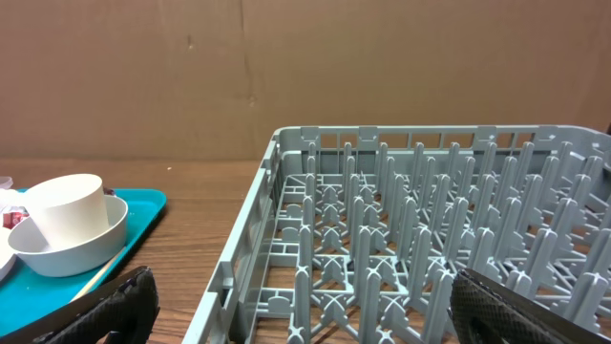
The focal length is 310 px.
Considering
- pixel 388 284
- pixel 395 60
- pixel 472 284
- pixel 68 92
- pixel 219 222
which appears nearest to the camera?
pixel 472 284

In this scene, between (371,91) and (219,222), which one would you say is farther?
(371,91)

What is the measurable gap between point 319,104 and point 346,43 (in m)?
0.118

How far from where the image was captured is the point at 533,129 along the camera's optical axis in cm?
48.5

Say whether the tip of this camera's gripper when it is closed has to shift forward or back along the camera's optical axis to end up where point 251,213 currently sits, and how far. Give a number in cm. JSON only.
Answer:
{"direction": "forward", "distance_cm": 19.3}

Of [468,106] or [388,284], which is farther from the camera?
[468,106]

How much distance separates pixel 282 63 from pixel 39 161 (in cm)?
57.8

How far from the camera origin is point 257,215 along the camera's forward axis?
0.315 m

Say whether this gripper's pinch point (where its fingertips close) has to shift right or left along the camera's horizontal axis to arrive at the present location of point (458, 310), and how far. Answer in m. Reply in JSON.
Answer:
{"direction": "right", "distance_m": 0.046}

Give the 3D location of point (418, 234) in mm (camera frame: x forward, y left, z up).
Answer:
(269, -101, -55)

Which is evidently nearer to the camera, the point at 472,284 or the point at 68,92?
the point at 472,284

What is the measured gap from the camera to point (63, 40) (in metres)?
0.567

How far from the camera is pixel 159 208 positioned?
0.452 m

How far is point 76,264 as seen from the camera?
33.9cm

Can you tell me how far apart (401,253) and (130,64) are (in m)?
0.573

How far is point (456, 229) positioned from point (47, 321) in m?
0.343

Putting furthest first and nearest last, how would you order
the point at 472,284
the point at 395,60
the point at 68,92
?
the point at 68,92
the point at 395,60
the point at 472,284

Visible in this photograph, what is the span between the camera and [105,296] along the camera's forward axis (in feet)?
0.238

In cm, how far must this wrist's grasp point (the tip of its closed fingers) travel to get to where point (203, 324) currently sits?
11.2

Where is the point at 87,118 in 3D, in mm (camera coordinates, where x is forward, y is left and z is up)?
(636, 446, 107)

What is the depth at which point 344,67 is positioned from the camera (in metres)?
0.556

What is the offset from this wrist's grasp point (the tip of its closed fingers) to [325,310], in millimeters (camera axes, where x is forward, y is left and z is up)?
(174, -20, -86)

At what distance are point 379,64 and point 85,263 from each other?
1.714ft

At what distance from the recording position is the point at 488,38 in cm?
52.2

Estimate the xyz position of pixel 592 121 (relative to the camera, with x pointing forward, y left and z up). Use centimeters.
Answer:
(57.4, -54.2, 9.2)

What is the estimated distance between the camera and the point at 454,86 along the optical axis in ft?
1.839

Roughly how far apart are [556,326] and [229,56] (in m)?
0.582
